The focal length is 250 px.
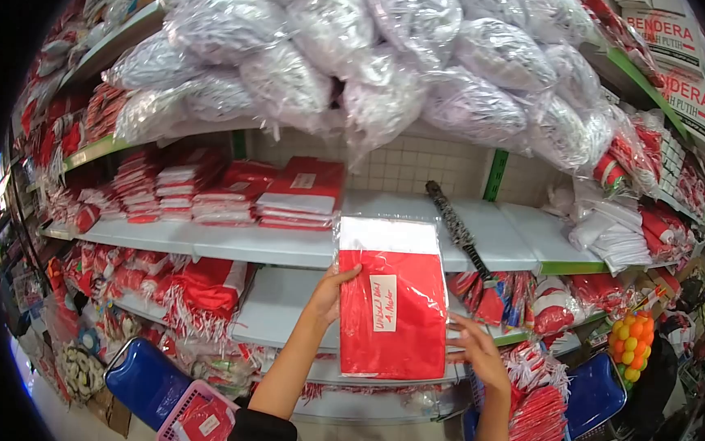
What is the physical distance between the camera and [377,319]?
39.9cm

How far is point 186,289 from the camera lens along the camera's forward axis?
2.209ft

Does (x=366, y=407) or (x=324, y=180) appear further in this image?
(x=366, y=407)

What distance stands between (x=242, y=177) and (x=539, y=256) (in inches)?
34.40

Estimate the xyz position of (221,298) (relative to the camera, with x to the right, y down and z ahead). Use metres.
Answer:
(-0.417, 0.238, 0.684)

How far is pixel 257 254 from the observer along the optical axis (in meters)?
0.519

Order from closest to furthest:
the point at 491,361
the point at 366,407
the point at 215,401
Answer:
the point at 491,361 < the point at 215,401 < the point at 366,407

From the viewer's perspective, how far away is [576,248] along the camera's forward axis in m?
0.551

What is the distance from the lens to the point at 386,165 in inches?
31.68

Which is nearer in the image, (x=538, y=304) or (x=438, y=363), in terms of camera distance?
(x=438, y=363)

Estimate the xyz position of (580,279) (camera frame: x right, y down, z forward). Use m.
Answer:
(0.926, 0.234, 0.683)

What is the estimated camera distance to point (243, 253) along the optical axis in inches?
20.57

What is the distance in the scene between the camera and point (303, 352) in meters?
0.348

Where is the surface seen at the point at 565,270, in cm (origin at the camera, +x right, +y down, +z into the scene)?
(60.4, 13.7, 51.2)

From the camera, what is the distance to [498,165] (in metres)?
0.725

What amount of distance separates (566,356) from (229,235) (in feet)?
5.444

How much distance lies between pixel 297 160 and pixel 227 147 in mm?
252

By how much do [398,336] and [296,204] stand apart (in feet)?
1.153

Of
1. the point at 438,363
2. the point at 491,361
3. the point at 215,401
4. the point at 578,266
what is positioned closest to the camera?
the point at 491,361

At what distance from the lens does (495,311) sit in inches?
27.17

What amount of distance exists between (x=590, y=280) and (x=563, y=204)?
1.202 feet

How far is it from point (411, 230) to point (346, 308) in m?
0.175

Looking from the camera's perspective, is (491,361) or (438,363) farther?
(438,363)
